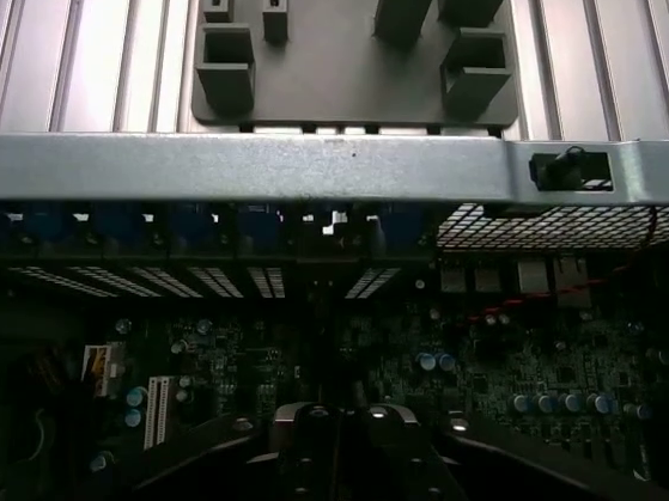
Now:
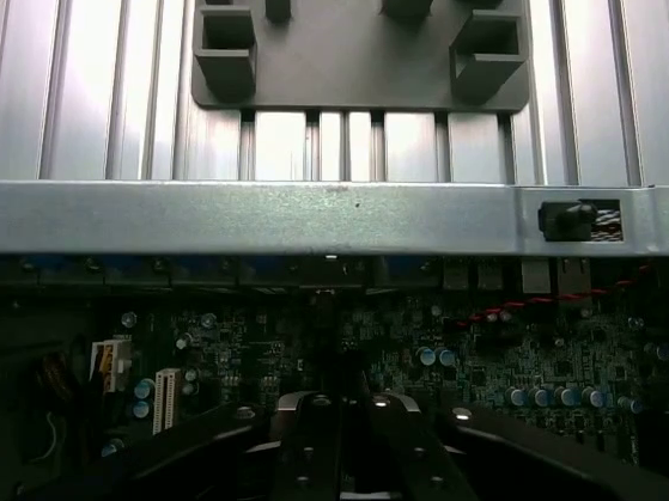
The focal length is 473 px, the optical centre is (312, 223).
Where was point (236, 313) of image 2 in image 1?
[232, 320]
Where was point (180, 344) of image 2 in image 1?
[175, 349]
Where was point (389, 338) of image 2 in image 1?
[388, 345]
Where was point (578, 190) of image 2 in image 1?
[565, 143]
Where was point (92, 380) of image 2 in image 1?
[84, 381]
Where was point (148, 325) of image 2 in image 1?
[143, 332]
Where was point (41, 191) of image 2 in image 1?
[43, 142]
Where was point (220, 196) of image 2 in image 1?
[221, 147]
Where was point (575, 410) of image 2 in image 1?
[580, 418]
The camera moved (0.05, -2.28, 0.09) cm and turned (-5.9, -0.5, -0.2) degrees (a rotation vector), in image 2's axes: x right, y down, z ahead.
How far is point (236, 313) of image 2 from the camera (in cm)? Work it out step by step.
Match in image 1: (232, 320)
Lens distortion: small
With the camera's turn undone = (232, 320) rotated by (5.9, 0.5, 0.2) degrees = (237, 270)
Disparity in y = 270 - 313 = -43 px
Pixels from centre = 270 - 223 = 47 px
Depth = (focal length * move down - pixels from centre * move ahead) / disparity = (473 * (-2.28) - 47 * 0.09) / (-43) = (-1078.44 - 4.23) / (-43) = -1082.67 / (-43) = 25.2 cm
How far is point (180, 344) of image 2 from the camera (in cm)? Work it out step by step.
Match in image 1: (175, 349)
Lens distortion: small
With the camera's turn undone = (175, 349) rotated by (5.9, 0.5, 0.2) degrees = (182, 297)
Disparity in y = 297 - 344 = -47 px
Pixels from centre = 297 - 223 = 74 px
Depth = (focal length * move down - pixels from centre * move ahead) / disparity = (473 * (-2.28) - 74 * 0.09) / (-47) = (-1078.44 - 6.66) / (-47) = -1085.1 / (-47) = 23.1 cm
